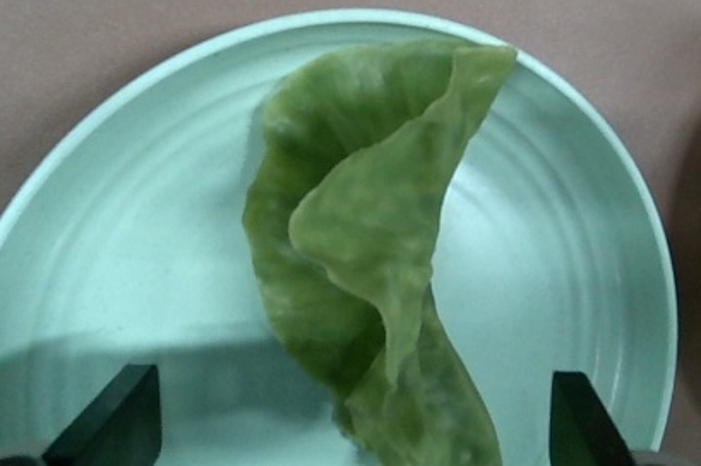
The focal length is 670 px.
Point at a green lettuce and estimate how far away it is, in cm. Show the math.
Pixel: (371, 125)
Edge pixels: (376, 458), (380, 45)
Apparent size = √((380 − 376)² + (458 − 45)²) = 413 px
Physical size ≈ 11.4 cm
Depth = focal length × physical size ÷ apparent size = 670 × 11.4 ÷ 413 = 18.5 cm
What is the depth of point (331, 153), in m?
0.179
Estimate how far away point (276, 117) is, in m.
0.176
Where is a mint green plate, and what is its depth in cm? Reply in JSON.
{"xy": [112, 264], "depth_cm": 16.8}
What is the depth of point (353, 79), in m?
0.177
